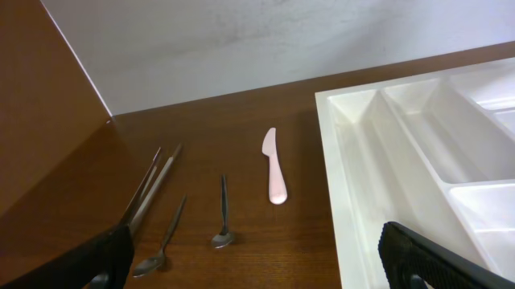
Q1. If you widened the canvas to add room next to the pale plastic knife seen at (278,193) on the side away from the large metal spoon seen at (154,262), which edge would you extend, right or left?
A1. right

Q2. Would someone who claims the large metal spoon seen at (154,262) lies left of the image centre be mistaken?
A2. no

